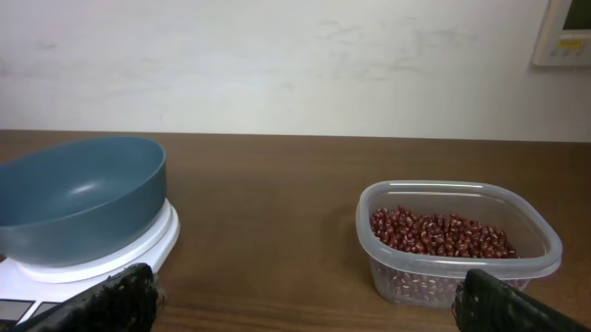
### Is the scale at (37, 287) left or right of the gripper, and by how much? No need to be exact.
Should be 0.25 meters to the left.

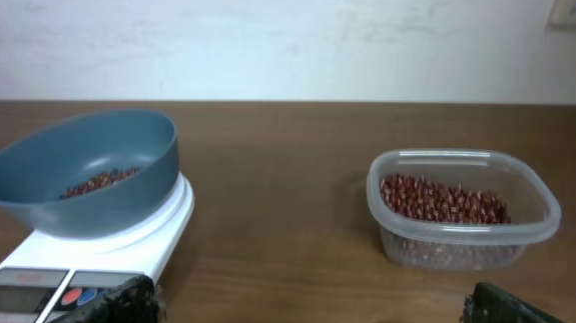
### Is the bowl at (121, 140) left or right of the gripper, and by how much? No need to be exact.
Should be 0.24 meters to the left.

